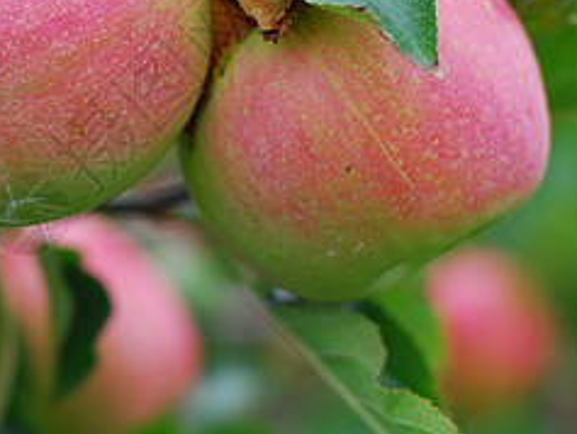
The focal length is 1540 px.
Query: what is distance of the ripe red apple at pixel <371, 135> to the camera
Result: 0.295 m
